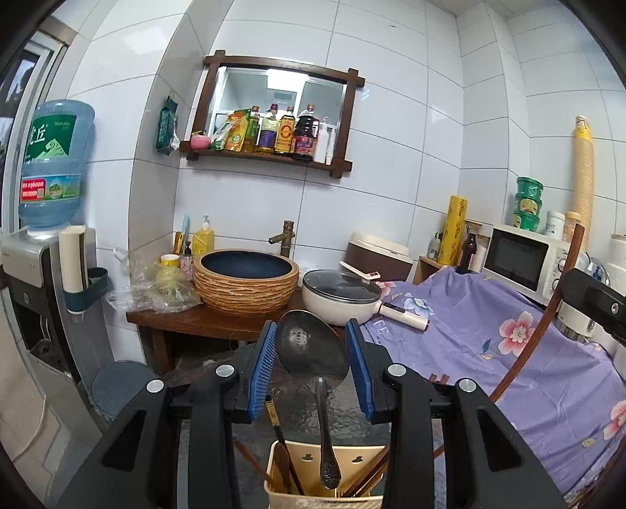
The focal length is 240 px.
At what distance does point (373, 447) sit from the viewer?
210 mm

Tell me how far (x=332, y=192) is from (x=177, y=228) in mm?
750

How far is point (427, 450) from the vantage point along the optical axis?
0.042 metres

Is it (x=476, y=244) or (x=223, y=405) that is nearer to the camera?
(x=223, y=405)

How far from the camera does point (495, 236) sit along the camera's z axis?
0.834m

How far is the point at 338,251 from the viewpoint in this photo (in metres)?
1.169

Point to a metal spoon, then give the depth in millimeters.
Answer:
[313,352], 123 millimeters

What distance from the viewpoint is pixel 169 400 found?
0.063 m

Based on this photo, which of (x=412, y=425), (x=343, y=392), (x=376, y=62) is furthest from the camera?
(x=376, y=62)

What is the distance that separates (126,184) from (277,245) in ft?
2.321

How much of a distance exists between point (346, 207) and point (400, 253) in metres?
0.335

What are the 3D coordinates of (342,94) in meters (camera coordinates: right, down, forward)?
(0.146, -0.820, 0.953)

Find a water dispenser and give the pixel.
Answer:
(51, 188)

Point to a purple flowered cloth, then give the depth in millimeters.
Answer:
(489, 337), 670 millimeters

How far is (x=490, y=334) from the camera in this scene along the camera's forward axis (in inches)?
26.59

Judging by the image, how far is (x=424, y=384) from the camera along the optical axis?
6.7cm

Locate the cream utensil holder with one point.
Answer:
(321, 497)

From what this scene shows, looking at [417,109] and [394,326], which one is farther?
[417,109]

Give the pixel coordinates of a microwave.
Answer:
[524, 259]

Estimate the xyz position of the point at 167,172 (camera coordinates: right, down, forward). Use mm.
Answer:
(-597, -374, 805)

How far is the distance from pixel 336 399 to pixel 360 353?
0.464 meters

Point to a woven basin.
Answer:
(247, 282)

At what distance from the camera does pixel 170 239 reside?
0.970 m
